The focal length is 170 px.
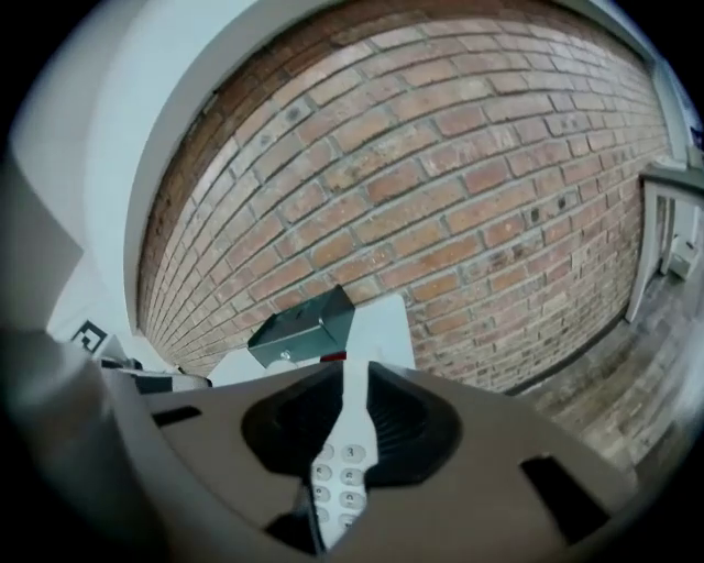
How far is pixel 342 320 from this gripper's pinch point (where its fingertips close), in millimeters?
231

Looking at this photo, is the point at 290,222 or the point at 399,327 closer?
the point at 399,327

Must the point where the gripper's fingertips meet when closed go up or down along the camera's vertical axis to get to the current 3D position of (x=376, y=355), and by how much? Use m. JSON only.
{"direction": "down", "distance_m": 0.067}

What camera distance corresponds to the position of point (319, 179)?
0.31m

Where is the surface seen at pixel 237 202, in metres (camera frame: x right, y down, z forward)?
(-0.300, -0.201, 0.350)

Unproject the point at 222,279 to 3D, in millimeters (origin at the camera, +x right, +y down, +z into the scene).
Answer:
(-435, -6, 466)

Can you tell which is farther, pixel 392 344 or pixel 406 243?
pixel 406 243

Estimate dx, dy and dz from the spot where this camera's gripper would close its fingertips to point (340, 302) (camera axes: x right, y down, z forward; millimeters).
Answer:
(-24, -6, 253)

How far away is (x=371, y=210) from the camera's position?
319mm

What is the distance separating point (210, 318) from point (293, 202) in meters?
0.63

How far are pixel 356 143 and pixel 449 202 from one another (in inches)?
8.43

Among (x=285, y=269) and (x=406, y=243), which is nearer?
(x=406, y=243)

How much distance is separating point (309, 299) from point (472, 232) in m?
0.41

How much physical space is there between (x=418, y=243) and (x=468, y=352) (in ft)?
1.25

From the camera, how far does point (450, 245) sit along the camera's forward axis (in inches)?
12.62

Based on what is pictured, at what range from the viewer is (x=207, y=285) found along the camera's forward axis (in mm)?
494

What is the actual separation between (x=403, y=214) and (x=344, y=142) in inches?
7.29

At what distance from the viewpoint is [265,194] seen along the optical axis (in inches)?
13.08

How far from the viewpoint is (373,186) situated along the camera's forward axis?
298 mm

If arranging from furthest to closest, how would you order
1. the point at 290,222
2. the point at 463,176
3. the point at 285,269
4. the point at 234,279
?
the point at 234,279 > the point at 285,269 > the point at 290,222 > the point at 463,176

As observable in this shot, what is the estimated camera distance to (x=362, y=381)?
0.746ft

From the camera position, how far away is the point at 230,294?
1.591 feet

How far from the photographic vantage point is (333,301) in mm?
339

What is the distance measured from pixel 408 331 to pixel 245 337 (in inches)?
24.03

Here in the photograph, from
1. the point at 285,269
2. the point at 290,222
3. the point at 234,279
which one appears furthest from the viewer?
the point at 234,279

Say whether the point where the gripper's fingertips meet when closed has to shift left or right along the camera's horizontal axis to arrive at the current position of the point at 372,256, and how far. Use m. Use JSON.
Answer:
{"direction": "right", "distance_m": 0.046}

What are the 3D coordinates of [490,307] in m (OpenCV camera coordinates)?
(0.352, 0.067, 0.360)
